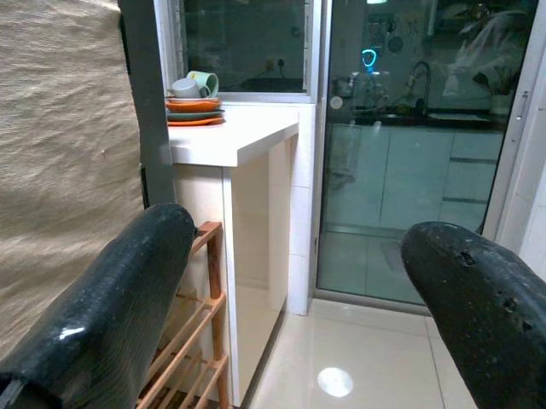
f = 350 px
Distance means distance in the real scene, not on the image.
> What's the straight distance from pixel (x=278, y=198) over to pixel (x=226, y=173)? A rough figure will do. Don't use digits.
thirty-four centimetres
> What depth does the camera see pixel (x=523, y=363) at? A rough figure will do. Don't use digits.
six centimetres
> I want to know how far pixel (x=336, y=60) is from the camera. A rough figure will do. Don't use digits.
one hundred twelve centimetres
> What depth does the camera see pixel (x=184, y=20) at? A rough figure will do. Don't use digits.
one hundred fifteen centimetres
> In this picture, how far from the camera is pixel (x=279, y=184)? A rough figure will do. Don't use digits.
one hundred centimetres
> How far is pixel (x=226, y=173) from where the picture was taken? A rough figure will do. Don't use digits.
sixty-nine centimetres
